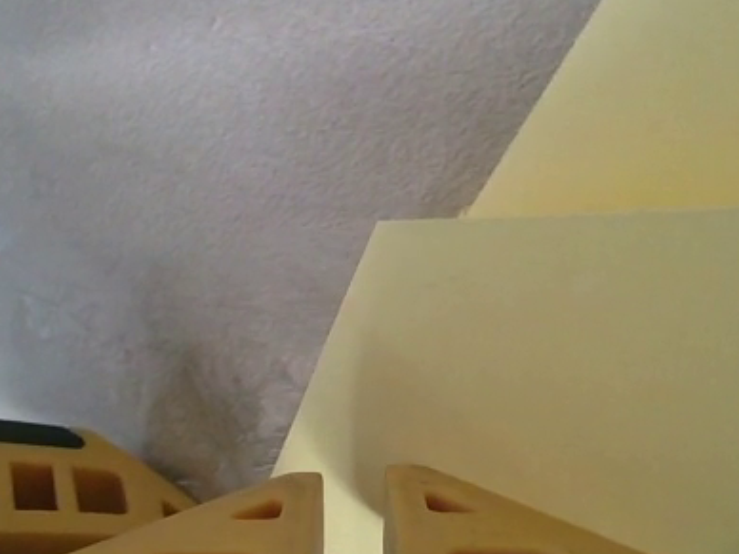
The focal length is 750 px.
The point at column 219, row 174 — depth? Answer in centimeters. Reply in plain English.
In this image, the depth of the point at column 219, row 174 is roughly 11.4 centimeters.

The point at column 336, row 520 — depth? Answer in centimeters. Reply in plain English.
In this image, the depth of the point at column 336, row 520 is roughly 10.1 centimeters.

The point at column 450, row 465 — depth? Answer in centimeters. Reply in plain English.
In this image, the depth of the point at column 450, row 465 is roughly 8.2 centimeters.

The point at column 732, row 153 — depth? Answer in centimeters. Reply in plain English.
In this image, the depth of the point at column 732, row 153 is roughly 6.3 centimeters.

